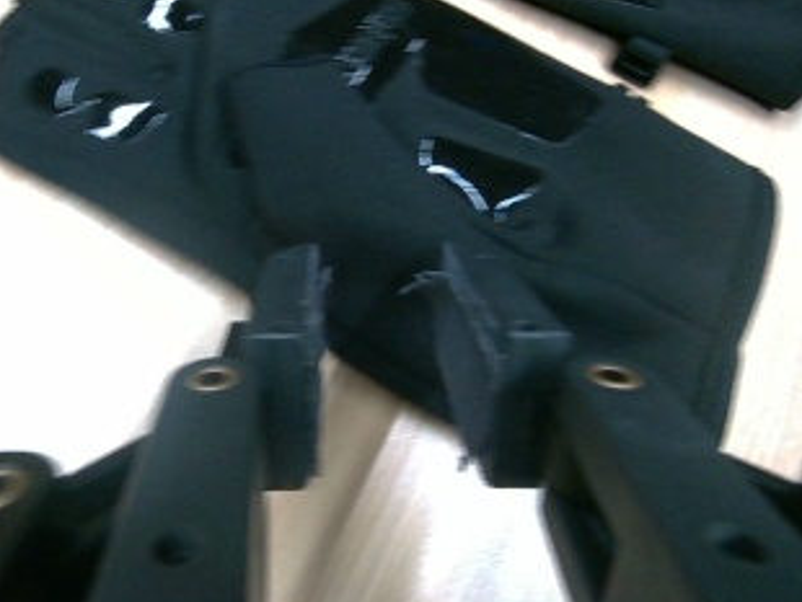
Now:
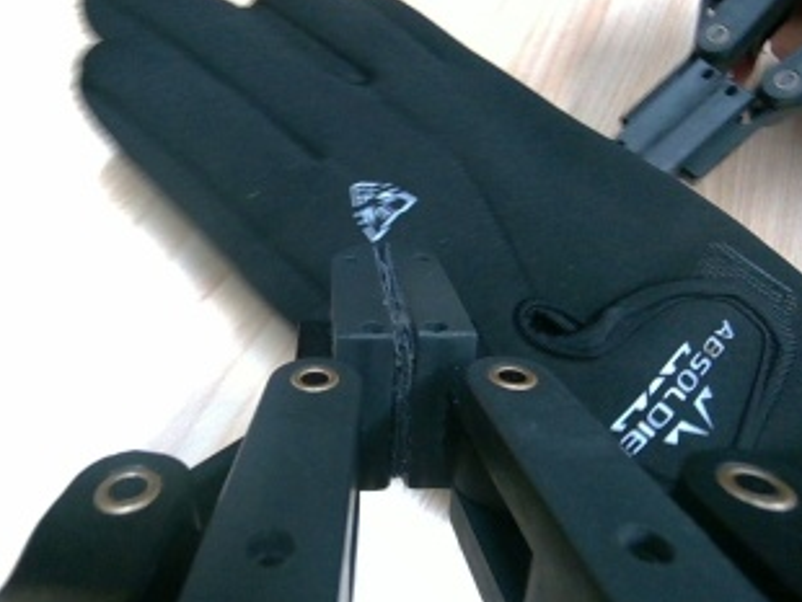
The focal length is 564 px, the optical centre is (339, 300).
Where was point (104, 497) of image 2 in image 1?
on the gripper
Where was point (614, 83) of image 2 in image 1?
out of view
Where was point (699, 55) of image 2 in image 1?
out of view
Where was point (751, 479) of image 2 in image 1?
on the gripper
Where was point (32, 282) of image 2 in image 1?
out of view
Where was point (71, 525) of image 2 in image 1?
on the gripper
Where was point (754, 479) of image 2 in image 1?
on the gripper
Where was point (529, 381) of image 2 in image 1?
on the gripper
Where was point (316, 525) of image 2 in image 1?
on the gripper
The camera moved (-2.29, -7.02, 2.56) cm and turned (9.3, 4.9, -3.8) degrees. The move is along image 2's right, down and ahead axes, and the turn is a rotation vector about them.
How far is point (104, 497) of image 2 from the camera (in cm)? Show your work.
Match in image 1: it moves with the camera, so can't triangulate
Depth by eye ≈ 5.9 cm
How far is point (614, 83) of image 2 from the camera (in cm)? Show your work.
Match in image 1: out of view, so can't triangulate
Depth by eye ≈ 21.8 cm
